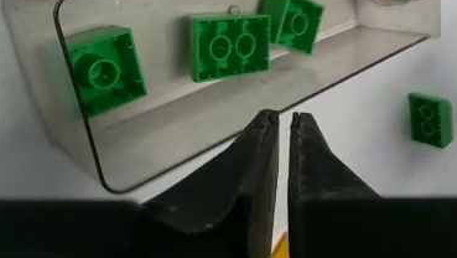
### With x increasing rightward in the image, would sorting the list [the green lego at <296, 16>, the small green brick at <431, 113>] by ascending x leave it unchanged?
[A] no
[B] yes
B

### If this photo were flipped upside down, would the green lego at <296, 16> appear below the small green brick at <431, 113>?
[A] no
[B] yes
B

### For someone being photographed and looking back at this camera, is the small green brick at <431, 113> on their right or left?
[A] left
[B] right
A

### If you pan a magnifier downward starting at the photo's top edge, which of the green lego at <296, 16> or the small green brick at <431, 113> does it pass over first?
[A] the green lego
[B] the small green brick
A

